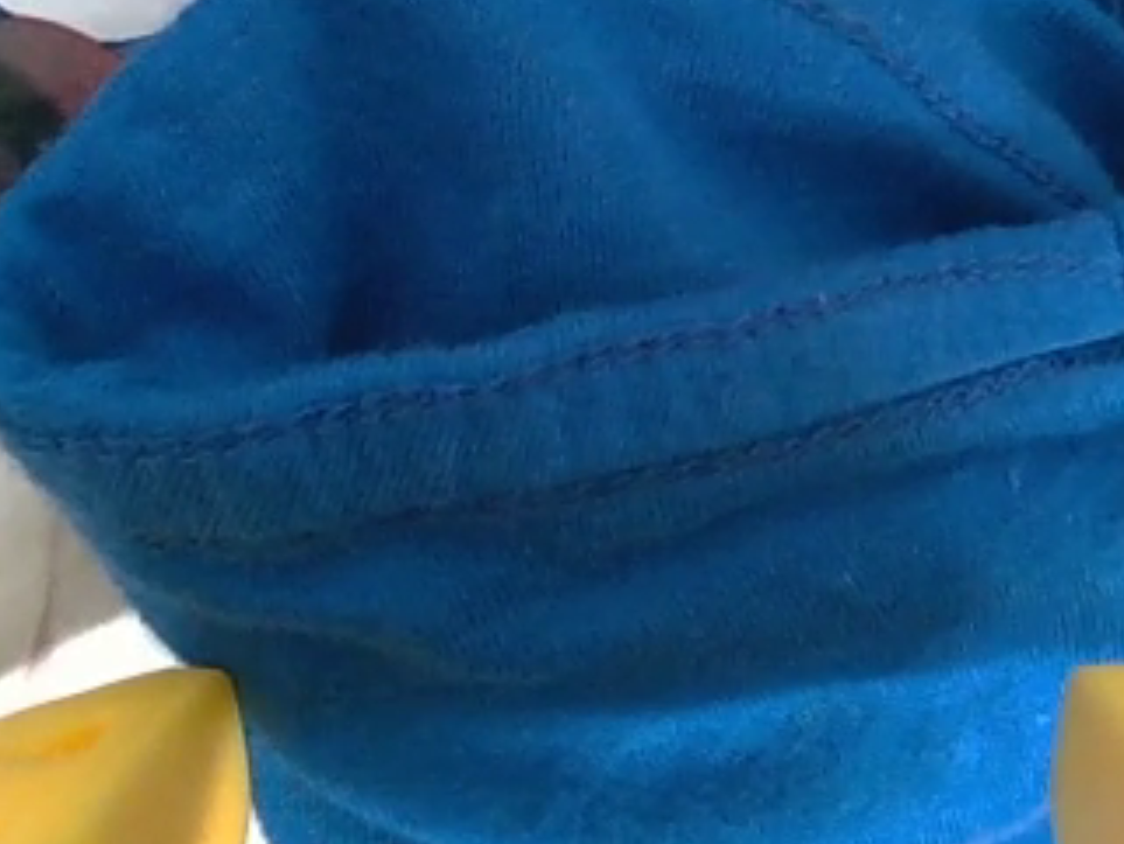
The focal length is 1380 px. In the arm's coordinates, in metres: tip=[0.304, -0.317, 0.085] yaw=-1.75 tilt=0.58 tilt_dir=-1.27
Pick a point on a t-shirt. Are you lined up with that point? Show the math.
T-shirt: pixel (709, 285)
Going straight down, the gripper lands at: (650, 742)
Error right in the picture ≈ 0.011 m
Error up in the picture ≈ 0.028 m
Picture right, in the arm's axes = (cos(yaw), sin(yaw)) = (cos(-1.75), sin(-1.75)) = (-0.178, -0.984)
Picture up, in the arm's axes = (-sin(yaw), cos(yaw)) = (0.984, -0.178)
Move = error right × picture right + error up × picture up = 0.011 × (-0.178, -0.984) + 0.028 × (0.984, -0.178) = (0.026, -0.016) m
Goal = tip + move = (0.304, -0.317) + (0.026, -0.016) = (0.330, -0.333) m
Length of the move = √(0.026² + (-0.016)²) = 0.031 m
Lined up (within 0.02 m)? 0.031 ≥ 0.02, so no
